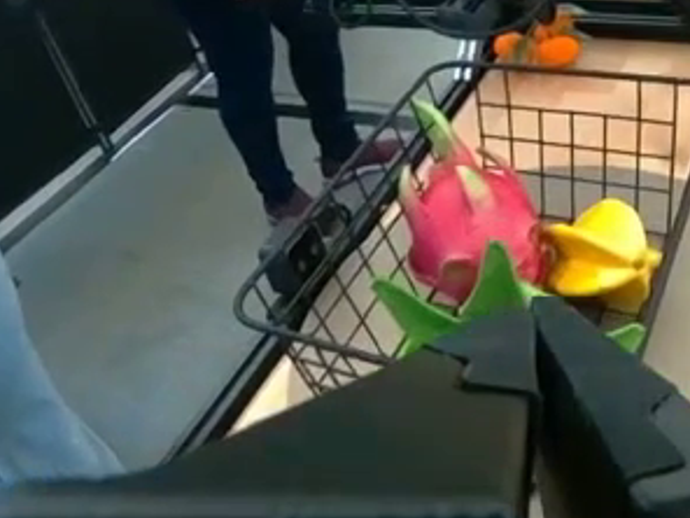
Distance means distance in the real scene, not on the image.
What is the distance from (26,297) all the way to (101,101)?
2.540ft

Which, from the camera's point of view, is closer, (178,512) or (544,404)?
(178,512)

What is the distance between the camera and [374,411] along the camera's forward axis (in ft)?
0.23

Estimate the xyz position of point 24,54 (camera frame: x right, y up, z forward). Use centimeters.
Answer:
(-94.3, 61.3, 233.8)

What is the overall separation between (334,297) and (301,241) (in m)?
0.05

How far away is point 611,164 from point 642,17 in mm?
251

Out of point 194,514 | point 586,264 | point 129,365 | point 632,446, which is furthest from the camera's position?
point 129,365

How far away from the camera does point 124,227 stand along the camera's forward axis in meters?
2.31

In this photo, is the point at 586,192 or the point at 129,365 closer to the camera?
the point at 586,192

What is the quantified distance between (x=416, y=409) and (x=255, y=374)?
495mm

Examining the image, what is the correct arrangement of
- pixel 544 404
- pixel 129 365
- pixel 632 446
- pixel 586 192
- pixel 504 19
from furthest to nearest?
pixel 129 365 → pixel 504 19 → pixel 586 192 → pixel 544 404 → pixel 632 446

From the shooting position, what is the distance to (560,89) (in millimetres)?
735

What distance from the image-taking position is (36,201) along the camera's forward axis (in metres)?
2.45

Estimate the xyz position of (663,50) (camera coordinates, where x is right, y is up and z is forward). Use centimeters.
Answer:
(33.7, 22.0, 74.3)

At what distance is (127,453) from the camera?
5.487ft

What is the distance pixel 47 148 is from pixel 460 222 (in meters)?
2.26

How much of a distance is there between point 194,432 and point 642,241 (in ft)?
1.06

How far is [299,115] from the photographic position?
8.306 ft

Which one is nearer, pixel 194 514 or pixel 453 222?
pixel 194 514

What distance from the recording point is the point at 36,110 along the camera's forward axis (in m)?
2.41

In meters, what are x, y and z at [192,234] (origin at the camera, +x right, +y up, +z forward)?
(-0.418, 0.073, 2.194)

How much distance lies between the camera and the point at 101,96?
2.62m

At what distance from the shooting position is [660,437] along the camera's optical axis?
2.49 inches
